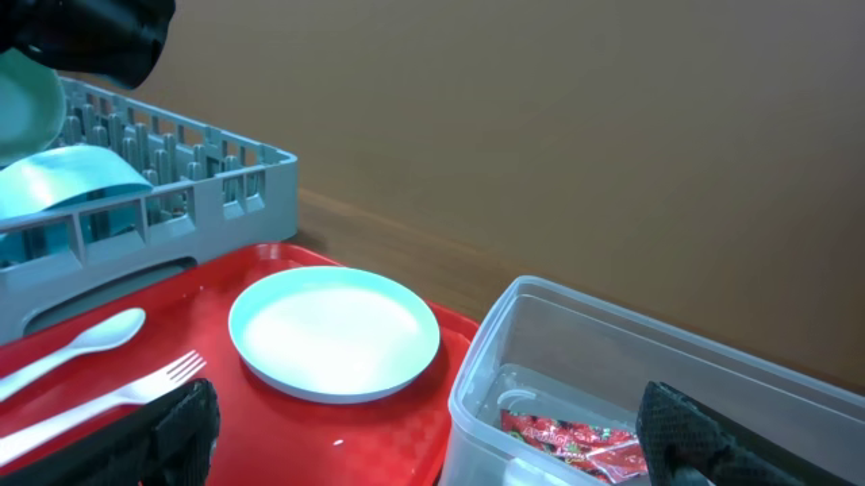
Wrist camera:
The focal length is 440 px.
How much does the wrist need to advance for the fingertips to be even with the pale blue bowl at (75, 176)? In centimeters, please. No need to be exact. Tell me briefly. About 24cm, forward only.
can u tell if the pale blue bowl at (75, 176) is left or right of gripper
Tell me briefly. left
